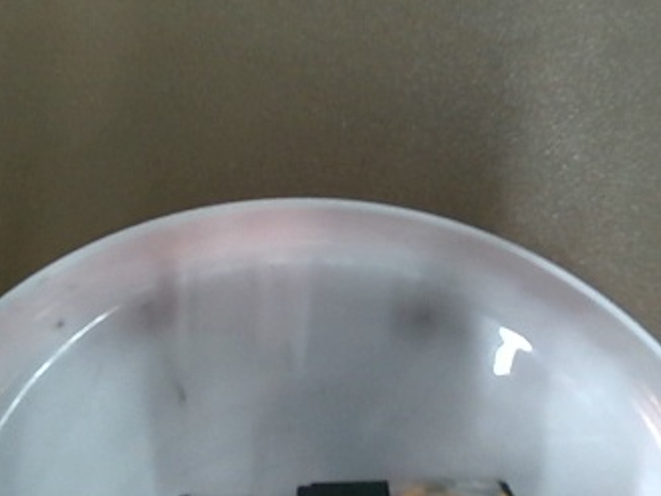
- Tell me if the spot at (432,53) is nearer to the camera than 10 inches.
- Yes.
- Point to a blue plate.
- I don't see a blue plate.
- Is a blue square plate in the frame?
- No.
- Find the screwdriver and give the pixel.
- The camera can't see the screwdriver from here.
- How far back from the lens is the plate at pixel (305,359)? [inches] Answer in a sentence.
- The distance between the camera and the plate at pixel (305,359) comes out to 6.3 inches.
